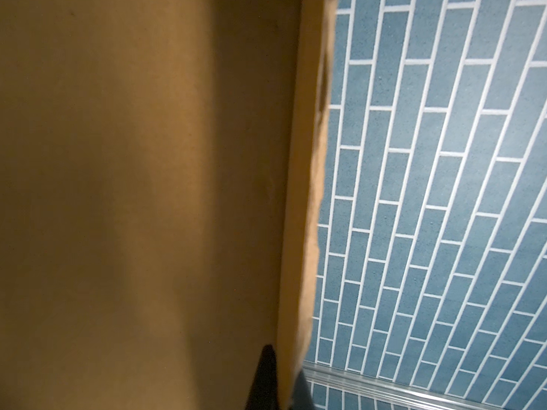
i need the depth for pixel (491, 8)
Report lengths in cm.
34.5
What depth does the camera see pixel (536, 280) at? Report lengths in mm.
465
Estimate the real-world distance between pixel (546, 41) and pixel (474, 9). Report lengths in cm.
10.2
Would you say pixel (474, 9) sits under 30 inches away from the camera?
Yes
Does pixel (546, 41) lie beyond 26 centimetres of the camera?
Yes
